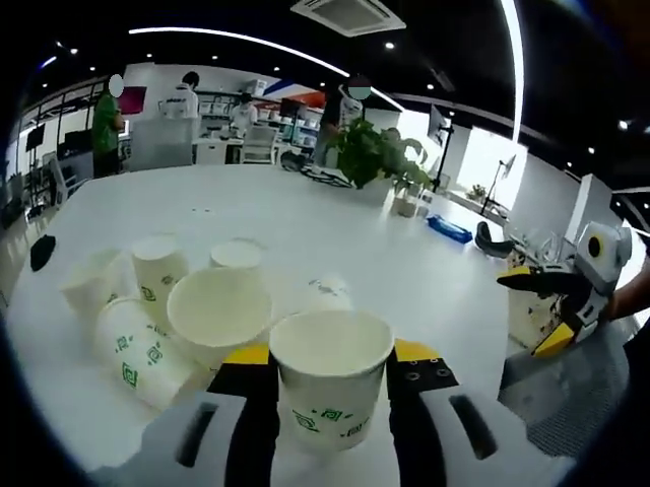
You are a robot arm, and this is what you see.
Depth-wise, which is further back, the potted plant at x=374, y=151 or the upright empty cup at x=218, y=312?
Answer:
potted plant
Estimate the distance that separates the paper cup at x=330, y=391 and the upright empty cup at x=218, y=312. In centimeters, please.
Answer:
9.2
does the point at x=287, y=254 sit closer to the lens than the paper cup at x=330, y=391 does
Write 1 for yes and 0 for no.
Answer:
0
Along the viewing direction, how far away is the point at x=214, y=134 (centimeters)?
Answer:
351.8
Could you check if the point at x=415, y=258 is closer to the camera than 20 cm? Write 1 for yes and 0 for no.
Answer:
0
